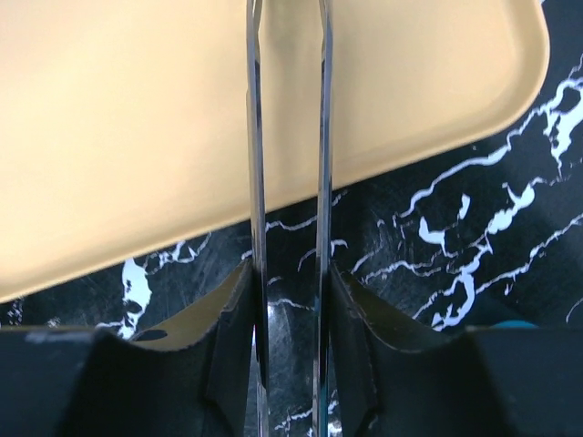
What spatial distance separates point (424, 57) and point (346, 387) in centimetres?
14.5

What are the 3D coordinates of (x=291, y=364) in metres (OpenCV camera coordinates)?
(-0.002, 0.074, 0.185)

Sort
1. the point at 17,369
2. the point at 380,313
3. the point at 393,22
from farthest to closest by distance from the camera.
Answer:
1. the point at 393,22
2. the point at 380,313
3. the point at 17,369

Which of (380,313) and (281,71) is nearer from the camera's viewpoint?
(380,313)

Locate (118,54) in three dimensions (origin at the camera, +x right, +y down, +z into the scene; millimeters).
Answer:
(-84, -80, 168)

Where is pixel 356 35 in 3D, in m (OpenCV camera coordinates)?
(0.028, -0.086, 0.163)

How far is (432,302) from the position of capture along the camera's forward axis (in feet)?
0.587

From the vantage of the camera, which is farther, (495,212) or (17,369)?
(495,212)

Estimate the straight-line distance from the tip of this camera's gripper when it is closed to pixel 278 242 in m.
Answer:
0.031

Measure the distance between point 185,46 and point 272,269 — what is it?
4.51 inches

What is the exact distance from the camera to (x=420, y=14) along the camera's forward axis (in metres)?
0.161

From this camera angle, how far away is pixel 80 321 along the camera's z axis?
0.187 m

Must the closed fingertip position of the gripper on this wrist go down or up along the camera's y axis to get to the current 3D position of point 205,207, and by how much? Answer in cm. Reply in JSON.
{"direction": "up", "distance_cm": 2.7}

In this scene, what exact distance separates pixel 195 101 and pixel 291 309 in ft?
0.370

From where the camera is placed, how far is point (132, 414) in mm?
46

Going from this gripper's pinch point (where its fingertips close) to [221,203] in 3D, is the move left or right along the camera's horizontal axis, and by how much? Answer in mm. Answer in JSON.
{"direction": "left", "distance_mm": 34}

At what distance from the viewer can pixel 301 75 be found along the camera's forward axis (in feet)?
0.545

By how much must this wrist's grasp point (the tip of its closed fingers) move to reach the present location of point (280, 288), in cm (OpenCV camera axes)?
(-0.6, 1.4, 3.1)

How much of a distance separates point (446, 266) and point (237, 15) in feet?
0.513

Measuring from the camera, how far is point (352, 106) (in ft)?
0.547

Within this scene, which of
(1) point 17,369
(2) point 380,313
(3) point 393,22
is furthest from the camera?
(3) point 393,22

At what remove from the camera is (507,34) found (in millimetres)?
160

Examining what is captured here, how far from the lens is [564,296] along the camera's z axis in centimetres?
17.6

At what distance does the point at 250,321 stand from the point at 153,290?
7.8cm

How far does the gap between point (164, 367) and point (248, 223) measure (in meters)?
0.132

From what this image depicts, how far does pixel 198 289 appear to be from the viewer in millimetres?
182
